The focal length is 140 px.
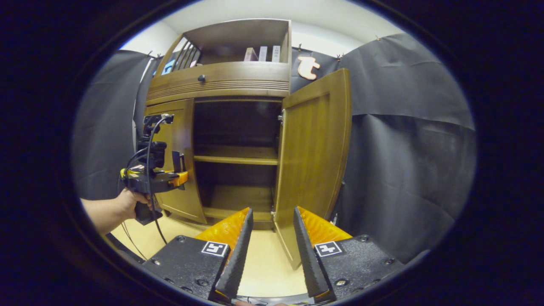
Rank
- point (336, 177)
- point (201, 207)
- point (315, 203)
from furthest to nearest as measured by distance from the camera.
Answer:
point (201, 207) → point (315, 203) → point (336, 177)

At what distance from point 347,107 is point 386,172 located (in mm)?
638

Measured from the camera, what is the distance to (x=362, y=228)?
22.61 inches

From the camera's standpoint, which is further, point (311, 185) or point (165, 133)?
point (165, 133)

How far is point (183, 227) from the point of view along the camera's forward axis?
1.527 ft

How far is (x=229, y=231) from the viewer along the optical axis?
0.093m

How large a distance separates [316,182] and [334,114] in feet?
0.376

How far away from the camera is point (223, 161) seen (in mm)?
419

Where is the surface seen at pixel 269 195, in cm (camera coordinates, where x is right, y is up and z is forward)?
(-1.7, -25.1, 73.9)

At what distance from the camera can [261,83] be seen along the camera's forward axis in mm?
359

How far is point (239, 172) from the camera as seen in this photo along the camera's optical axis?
0.819 meters

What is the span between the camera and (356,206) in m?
0.722

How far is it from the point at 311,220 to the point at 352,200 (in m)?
0.910

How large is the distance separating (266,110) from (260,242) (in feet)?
2.338

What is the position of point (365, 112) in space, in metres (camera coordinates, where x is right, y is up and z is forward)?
(0.569, 0.302, 0.658)

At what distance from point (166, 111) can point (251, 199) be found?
0.619 meters

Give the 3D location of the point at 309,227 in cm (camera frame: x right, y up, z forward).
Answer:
(3.2, -7.0, 10.0)

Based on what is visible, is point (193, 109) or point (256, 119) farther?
point (256, 119)

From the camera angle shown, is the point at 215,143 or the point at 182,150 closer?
the point at 182,150

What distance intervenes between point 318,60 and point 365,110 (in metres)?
0.742

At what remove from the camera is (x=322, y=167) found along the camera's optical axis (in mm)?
186

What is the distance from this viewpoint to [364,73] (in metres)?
0.614

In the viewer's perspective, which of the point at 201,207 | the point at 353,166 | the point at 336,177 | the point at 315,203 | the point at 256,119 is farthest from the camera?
the point at 353,166
